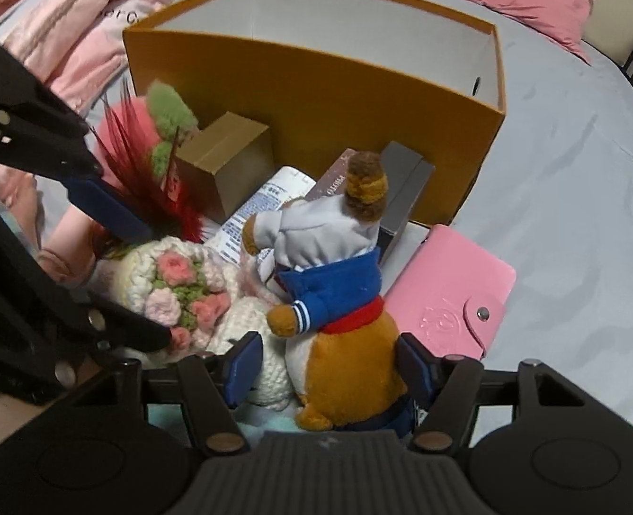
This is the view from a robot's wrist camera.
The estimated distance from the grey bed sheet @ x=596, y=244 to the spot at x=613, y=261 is 2.8 centimetres.
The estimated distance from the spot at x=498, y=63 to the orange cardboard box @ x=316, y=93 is 15.5 centimetres.
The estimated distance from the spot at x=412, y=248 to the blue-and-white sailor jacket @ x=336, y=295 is 15.7 centimetres.
